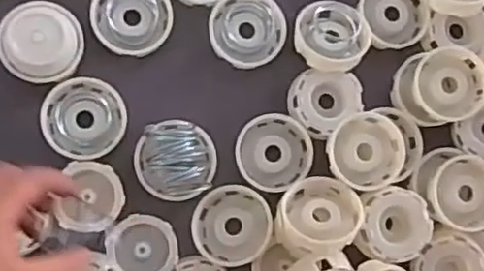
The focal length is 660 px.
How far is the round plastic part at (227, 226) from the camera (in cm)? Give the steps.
Opposite edges: (191, 227), (274, 227)
Physical size ≈ 7.0 cm
Apparent size = 274 - 191 = 83 px
Distance from the camera = focal length * physical size / apparent size = 660 * 7.0 / 83 = 55.7 cm
